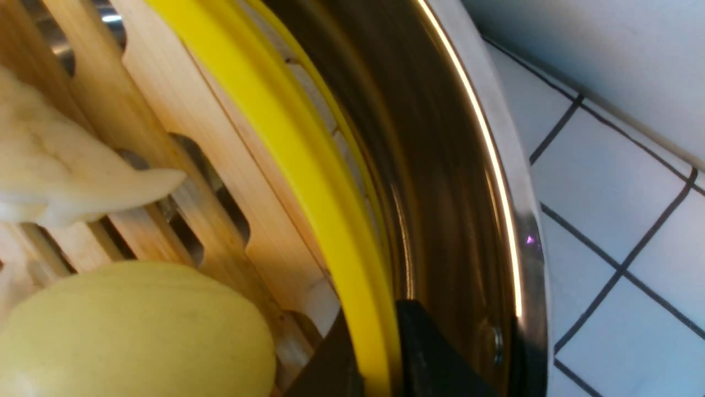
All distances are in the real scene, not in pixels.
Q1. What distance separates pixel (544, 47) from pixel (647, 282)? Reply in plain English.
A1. distance from pixel (544, 47) to pixel (647, 282) is roughly 86 mm

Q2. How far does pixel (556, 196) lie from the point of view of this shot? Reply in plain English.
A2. From where the picture was taken, pixel (556, 196) is about 171 mm away.

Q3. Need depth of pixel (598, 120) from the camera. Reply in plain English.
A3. Seen from the camera, pixel (598, 120) lies at a depth of 171 mm.

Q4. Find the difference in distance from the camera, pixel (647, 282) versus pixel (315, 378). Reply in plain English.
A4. Pixel (647, 282) is more remote from the camera than pixel (315, 378) by 84 mm.

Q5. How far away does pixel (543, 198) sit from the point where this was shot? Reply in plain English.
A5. Pixel (543, 198) has a depth from the camera of 171 mm.

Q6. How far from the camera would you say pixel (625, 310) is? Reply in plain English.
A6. From the viewpoint of this photo, pixel (625, 310) is 167 mm away.

